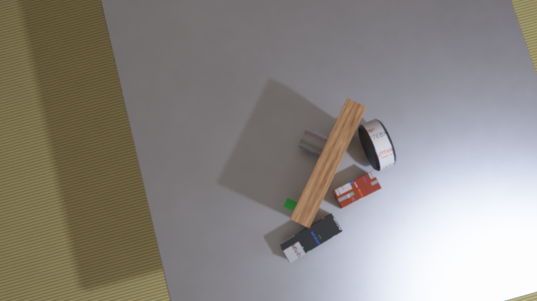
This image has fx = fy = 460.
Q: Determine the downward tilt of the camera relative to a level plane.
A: about 80°
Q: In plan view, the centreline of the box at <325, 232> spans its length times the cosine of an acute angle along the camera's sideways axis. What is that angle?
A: about 30°
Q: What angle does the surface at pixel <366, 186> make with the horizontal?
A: about 0°
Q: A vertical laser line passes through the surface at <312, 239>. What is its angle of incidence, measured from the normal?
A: about 0°
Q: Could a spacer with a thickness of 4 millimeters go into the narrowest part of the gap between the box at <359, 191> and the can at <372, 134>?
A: yes
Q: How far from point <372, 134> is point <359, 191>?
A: about 99 millimeters
